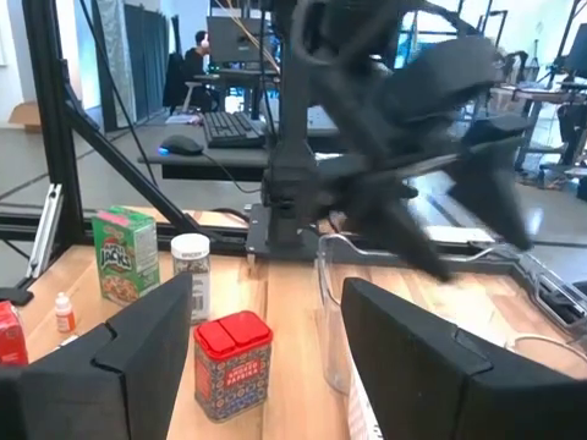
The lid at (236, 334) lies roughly 10 in from the fingertips.
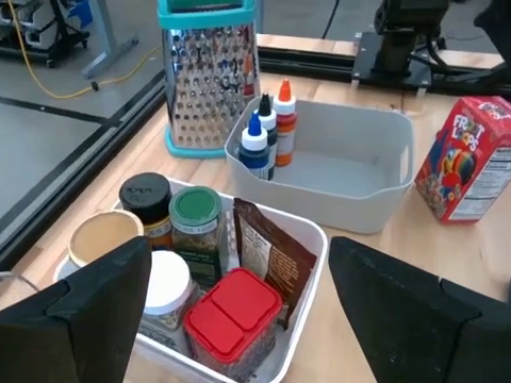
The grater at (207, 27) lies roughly 14 in from the fingertips.
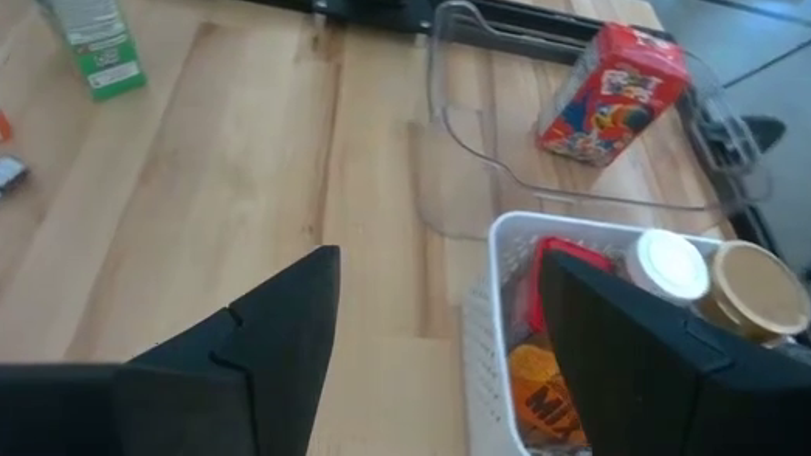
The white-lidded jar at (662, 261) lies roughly 9 in from the fingertips.
